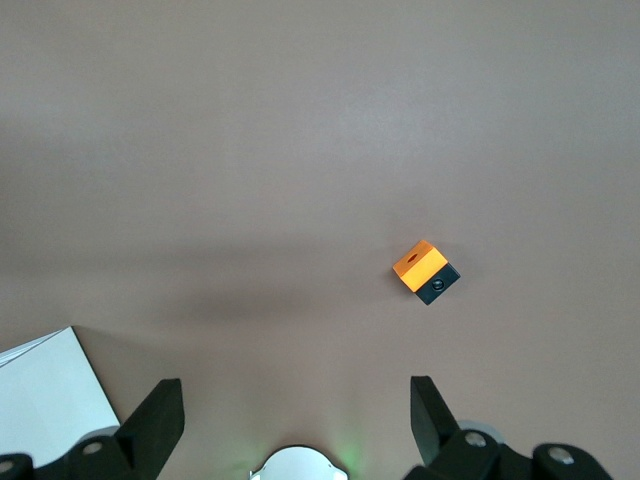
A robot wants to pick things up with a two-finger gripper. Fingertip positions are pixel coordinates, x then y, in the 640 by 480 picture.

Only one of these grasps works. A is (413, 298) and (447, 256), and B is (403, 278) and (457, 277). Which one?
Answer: A

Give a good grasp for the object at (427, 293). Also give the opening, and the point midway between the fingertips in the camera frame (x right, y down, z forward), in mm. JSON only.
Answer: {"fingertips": [[405, 290], [446, 253]], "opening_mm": 90, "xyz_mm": [169, 50, 633]}

